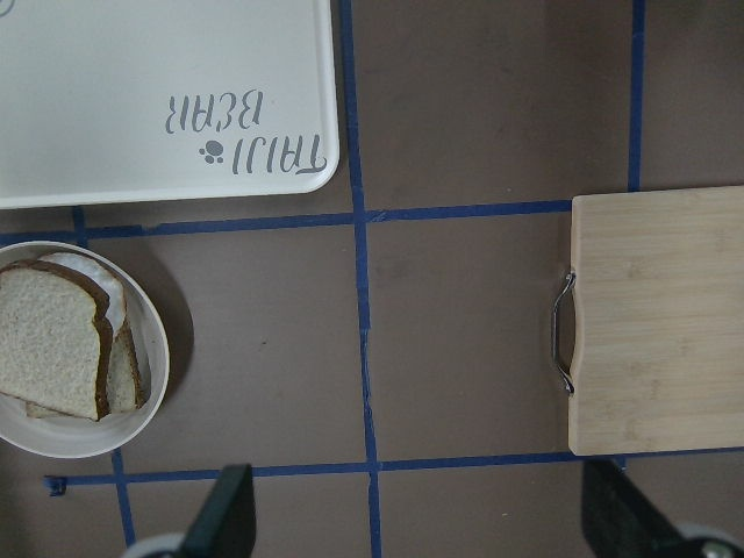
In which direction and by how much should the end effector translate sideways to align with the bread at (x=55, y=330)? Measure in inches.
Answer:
Left 10.8 inches
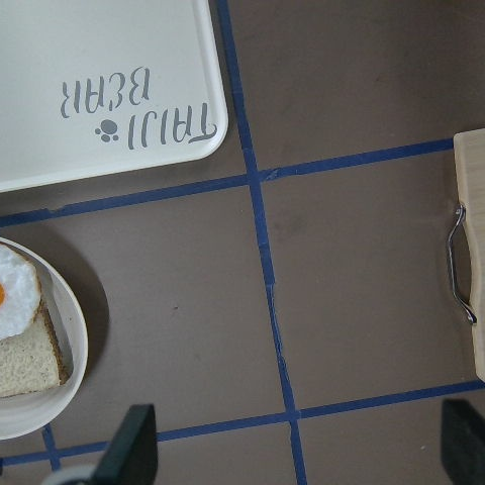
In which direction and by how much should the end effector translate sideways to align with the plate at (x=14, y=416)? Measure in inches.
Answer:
Left 9.8 inches
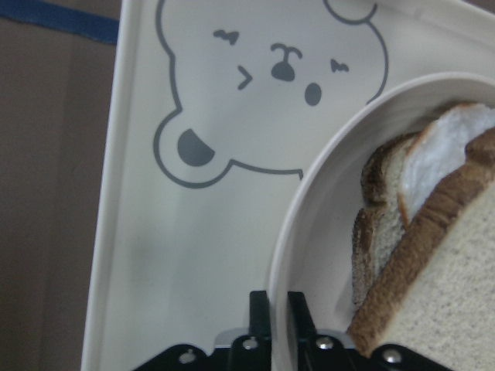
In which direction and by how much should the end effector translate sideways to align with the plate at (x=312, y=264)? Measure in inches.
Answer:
Right 0.7 inches
